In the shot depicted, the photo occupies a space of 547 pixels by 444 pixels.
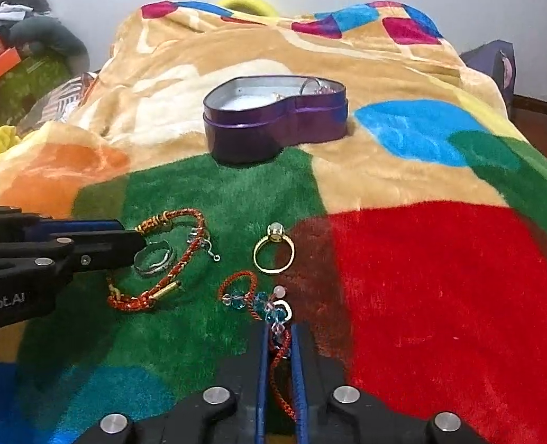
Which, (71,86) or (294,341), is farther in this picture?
(71,86)

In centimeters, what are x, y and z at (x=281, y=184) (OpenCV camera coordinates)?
(0.4, -2.1, 18.3)

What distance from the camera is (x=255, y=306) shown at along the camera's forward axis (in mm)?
128

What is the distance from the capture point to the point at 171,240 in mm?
159

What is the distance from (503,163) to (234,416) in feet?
0.736

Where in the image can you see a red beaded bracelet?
(254,295)

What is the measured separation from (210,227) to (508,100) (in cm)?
145.9

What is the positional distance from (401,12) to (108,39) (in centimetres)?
149.8

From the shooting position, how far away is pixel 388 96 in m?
0.258

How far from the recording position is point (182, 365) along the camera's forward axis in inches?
4.26

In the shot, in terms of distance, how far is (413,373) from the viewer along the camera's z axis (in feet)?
0.325

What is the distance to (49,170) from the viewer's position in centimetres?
20.4

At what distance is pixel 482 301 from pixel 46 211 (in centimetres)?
24.0

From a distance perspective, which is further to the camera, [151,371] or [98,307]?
[98,307]

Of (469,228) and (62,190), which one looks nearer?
(469,228)

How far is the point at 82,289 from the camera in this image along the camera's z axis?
137 millimetres

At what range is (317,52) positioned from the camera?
337mm

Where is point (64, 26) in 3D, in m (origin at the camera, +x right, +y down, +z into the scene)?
(-1.104, -1.083, 1.253)
